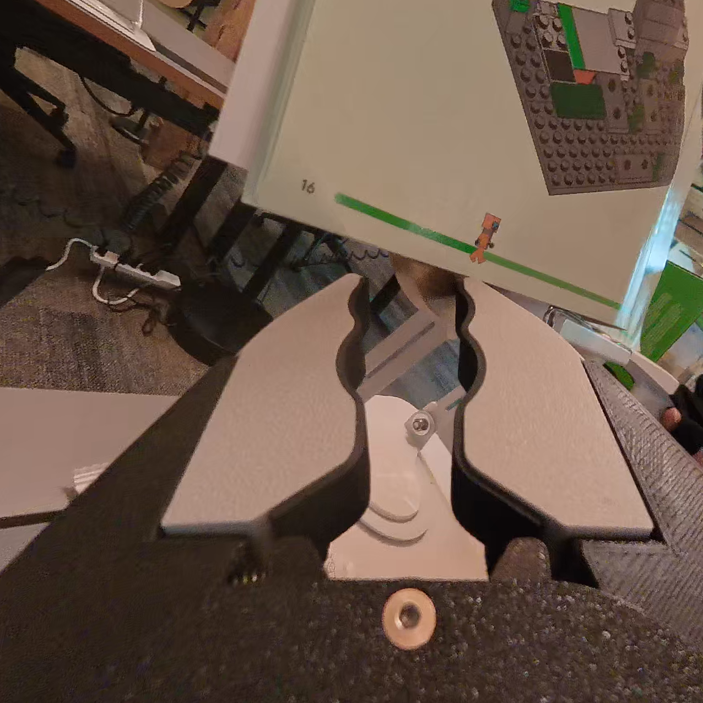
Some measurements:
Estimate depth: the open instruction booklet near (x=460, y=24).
9.3 centimeters

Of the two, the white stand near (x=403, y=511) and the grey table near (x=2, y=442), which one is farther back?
the white stand

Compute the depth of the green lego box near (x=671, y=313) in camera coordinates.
38.5 centimeters

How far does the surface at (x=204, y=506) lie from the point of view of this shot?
7.0 centimeters

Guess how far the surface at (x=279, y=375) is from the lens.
9.2 centimeters

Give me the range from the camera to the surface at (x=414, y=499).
31.1 centimeters

